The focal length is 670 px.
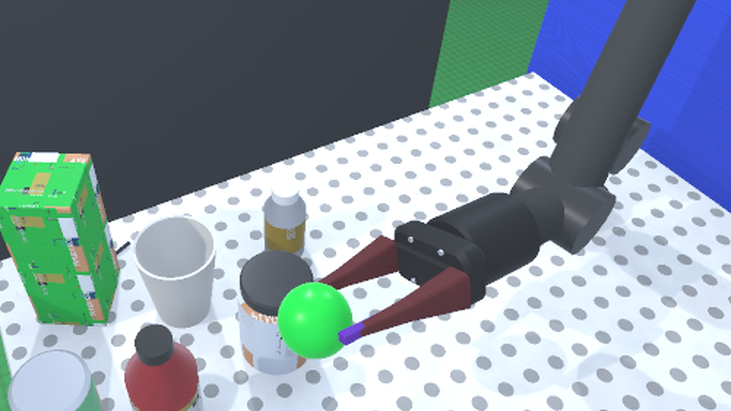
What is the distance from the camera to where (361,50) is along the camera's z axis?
3.854 ft

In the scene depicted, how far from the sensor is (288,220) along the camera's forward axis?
72.6cm

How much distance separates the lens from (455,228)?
57.1 cm

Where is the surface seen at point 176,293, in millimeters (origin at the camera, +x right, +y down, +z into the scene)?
(-187, 87, 639)

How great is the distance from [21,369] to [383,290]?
1.285 feet

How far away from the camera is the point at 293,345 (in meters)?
0.491

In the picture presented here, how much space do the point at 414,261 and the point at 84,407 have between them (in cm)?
29.5

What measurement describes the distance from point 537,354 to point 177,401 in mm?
381

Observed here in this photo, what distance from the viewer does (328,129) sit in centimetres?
126.3

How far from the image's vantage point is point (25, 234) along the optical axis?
0.577 metres

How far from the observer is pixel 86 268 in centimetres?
61.6

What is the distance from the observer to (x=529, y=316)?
76.3cm

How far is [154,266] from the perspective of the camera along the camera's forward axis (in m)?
0.690

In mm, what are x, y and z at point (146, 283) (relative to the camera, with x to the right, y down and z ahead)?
(-217, 78, 640)

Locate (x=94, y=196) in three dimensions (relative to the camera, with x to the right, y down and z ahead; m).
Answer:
(-0.268, -0.008, 0.625)
